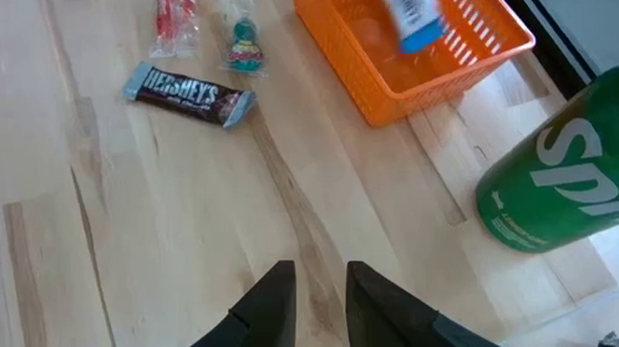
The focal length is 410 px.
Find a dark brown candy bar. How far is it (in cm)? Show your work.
Location: (219, 105)
Edges: (183, 113), (193, 78)
Size in pixels = sqrt((193 - 183)**2 + (113 - 78)**2) = 36 px
True size ~ 2.6 cm
Depth = focal length * true size / size in pixels = 410 * 2.6 / 36 = 29.6 cm
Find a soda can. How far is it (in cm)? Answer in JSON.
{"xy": [598, 168], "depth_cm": 17.4}
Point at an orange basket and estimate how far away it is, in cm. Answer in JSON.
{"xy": [401, 76], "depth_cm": 30.4}
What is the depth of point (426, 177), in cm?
27.8
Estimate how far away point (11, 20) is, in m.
0.298
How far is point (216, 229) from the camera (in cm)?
25.3
